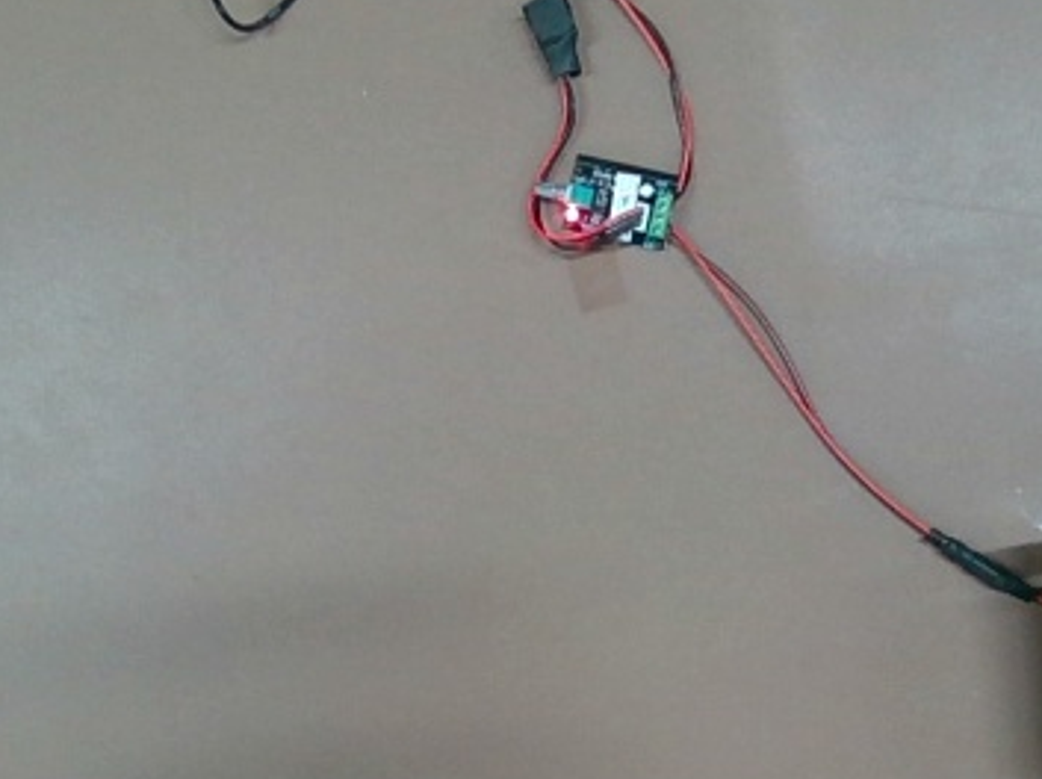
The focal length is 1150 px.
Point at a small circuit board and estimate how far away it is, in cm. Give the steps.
Location: (603, 190)
Opposite edges: (564, 190), (671, 213)
Span in pixels = sqrt((671 - 564)^2 + (213 - 190)^2) = 109 px
Physical span ≈ 5.1 cm
Distance from the camera = focal length * physical span / span in pixels = 1150 * 5.1 / 109 = 53.8 cm
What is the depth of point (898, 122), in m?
0.526
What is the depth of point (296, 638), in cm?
58.3
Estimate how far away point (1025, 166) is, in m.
0.525
